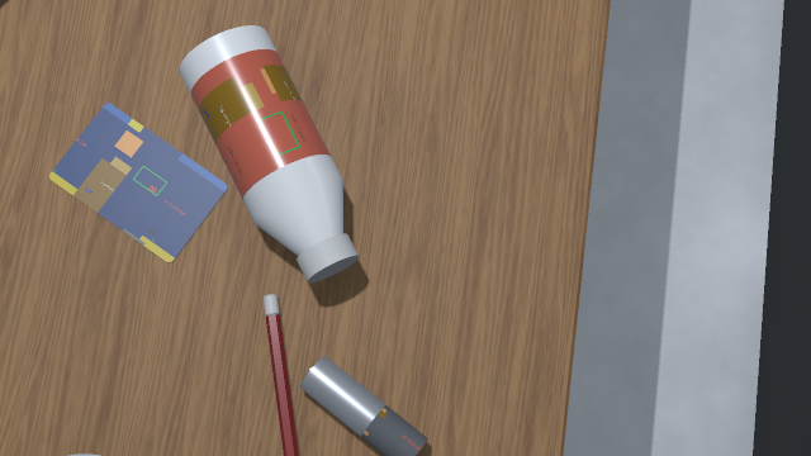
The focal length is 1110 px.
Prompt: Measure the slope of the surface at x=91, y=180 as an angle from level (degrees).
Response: 0

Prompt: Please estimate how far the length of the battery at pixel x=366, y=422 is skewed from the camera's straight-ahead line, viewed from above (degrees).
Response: 52

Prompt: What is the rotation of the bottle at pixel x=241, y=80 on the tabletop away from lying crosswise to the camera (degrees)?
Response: 63

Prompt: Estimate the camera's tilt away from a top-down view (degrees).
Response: 12

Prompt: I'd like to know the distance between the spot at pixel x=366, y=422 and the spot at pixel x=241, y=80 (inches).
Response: 7.4

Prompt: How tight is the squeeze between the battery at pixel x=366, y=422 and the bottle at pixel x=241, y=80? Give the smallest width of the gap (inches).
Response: 1.5

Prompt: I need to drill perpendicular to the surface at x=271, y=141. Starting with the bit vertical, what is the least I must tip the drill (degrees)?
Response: 2

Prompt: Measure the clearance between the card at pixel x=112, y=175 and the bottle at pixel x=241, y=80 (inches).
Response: 0.5

